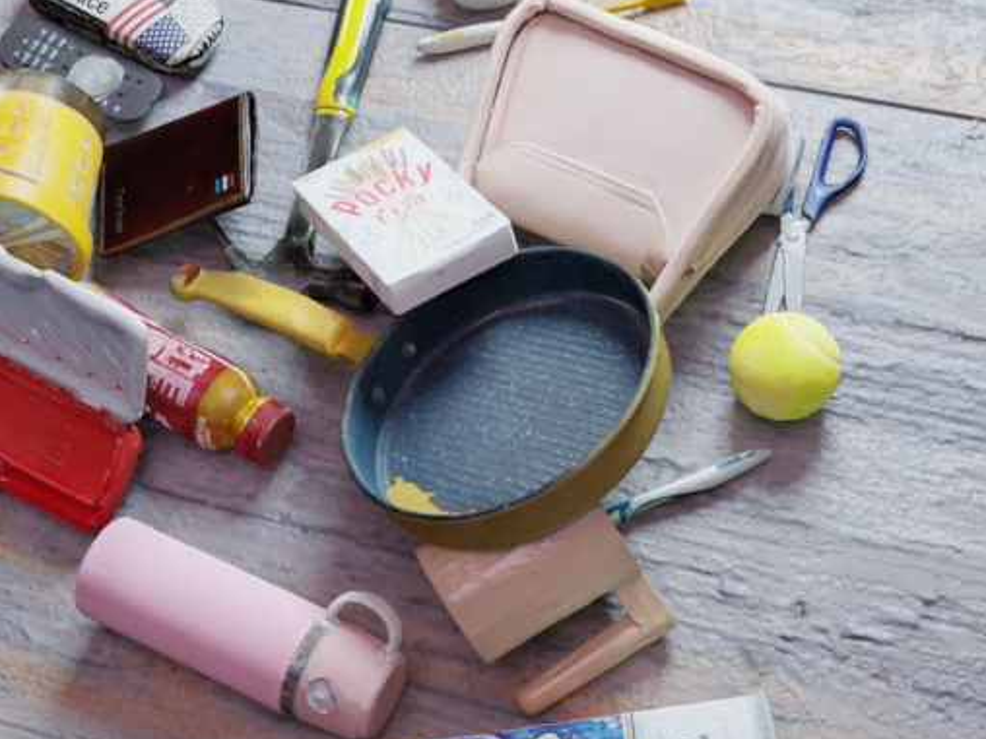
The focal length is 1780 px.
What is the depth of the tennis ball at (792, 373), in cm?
106.2
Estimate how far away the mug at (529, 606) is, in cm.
102.2
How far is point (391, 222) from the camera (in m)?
1.08
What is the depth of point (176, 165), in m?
1.19
